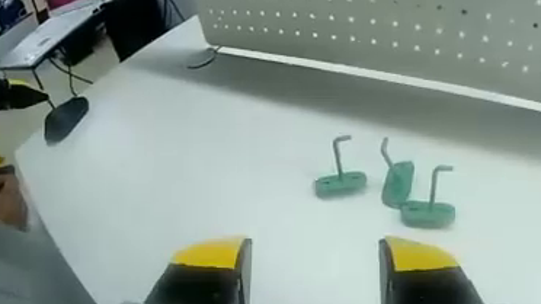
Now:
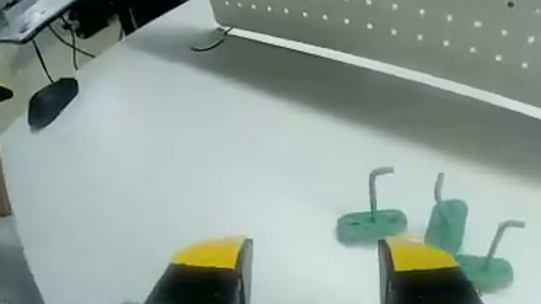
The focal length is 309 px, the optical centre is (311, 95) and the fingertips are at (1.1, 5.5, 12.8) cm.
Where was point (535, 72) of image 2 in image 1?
[490, 64]
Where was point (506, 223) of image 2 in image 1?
[438, 167]
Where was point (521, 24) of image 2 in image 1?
[473, 26]
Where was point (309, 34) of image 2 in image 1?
[287, 47]
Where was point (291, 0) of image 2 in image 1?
[269, 21]
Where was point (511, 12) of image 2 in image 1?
[464, 17]
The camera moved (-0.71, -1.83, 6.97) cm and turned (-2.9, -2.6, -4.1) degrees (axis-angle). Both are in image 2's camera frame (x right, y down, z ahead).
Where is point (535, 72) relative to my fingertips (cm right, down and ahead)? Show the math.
Match in image 1: (490, 64)
Lens distortion: too large to triangulate
Estimated depth ≈ 21.9 cm
Right of the camera ≈ 19.9 cm
Down from the camera ≈ -2.1 cm
Offset = (right, down, depth) - fingertips = (19.9, -2.1, 21.9) - (1.1, 5.5, 12.8) = (18.8, -7.6, 9.1) cm
Between the fingers? no
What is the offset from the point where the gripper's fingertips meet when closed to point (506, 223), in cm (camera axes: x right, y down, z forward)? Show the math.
Match in image 1: (438, 167)
Lens distortion: too large to triangulate
Estimated depth ≈ 16.7 cm
Right of the camera ≈ 13.4 cm
Down from the camera ≈ 8.8 cm
Offset = (right, down, depth) - fingertips = (13.4, 8.8, 16.7) - (1.1, 5.5, 12.8) = (12.3, 3.3, 3.9) cm
Between the fingers? no
